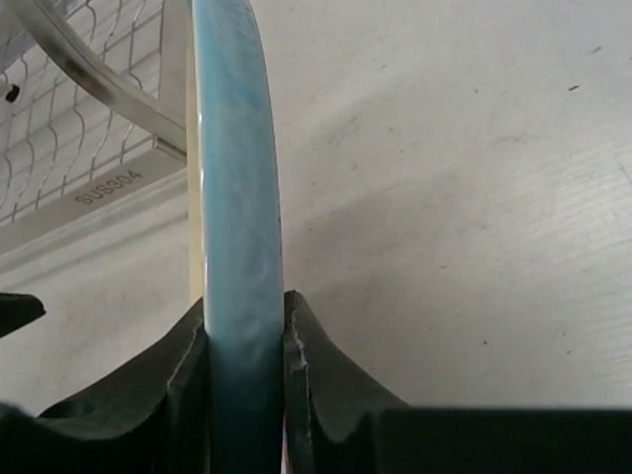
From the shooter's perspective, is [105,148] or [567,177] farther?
[105,148]

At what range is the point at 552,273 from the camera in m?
0.28

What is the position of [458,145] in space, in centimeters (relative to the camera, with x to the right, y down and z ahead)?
(7.8, -5.0, 32.5)

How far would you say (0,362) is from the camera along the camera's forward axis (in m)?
0.54

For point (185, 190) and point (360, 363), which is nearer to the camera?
point (360, 363)

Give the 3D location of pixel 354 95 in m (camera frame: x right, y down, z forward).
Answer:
(0.025, -0.092, 0.380)

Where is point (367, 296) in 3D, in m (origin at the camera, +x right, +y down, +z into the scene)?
(0.029, 0.034, 0.329)

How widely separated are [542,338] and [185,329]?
0.21 m

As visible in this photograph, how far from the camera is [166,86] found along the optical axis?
376 mm

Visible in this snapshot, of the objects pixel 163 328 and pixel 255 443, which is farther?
pixel 163 328

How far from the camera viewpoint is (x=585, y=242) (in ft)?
0.89

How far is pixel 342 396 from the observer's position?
0.08m

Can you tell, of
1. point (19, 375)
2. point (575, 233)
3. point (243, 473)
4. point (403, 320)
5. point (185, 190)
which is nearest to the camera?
point (243, 473)

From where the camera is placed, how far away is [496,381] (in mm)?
276

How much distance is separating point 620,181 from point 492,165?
0.203 ft

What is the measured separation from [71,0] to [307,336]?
0.68 metres

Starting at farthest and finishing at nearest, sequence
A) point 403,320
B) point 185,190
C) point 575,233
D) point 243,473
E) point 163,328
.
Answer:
1. point 185,190
2. point 163,328
3. point 403,320
4. point 575,233
5. point 243,473

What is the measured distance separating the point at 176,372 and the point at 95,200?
360 mm

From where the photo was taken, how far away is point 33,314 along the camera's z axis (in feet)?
1.03

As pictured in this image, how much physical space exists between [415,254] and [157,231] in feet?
0.74

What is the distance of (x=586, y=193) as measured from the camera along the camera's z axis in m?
0.28

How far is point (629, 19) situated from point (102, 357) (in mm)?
413

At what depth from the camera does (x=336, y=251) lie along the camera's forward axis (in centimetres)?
35.1
